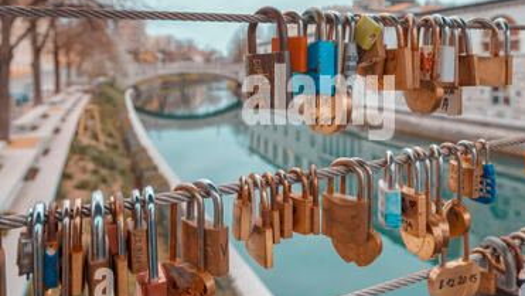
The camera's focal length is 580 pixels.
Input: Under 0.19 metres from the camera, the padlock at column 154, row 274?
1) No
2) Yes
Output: 1
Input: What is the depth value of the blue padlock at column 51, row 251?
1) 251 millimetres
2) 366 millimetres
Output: 2
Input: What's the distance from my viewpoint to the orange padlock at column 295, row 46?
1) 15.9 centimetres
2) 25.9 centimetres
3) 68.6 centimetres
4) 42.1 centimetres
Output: 4
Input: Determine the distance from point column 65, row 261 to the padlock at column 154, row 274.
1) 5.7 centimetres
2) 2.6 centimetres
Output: 1
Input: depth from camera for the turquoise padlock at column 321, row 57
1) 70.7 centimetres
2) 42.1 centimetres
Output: 2
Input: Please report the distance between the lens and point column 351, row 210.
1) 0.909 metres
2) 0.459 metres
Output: 2
